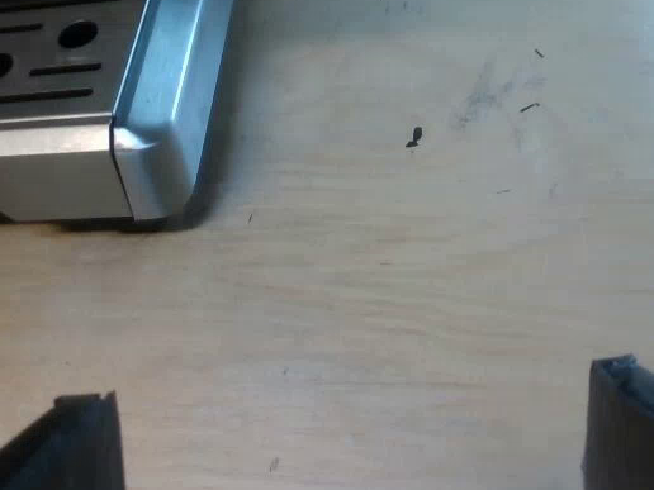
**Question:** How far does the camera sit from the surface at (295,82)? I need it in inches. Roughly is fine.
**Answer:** Estimated at 16 in.

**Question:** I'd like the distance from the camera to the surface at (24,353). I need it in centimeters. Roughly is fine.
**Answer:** Somewhere near 34 cm.

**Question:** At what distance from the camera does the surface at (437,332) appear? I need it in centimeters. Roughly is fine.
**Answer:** It's about 31 cm away.

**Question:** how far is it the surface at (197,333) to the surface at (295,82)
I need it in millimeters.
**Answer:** Around 154 mm, point to point.

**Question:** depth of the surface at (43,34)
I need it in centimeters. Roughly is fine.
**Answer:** The depth is 37 cm.

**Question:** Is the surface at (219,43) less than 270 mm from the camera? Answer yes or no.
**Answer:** No.

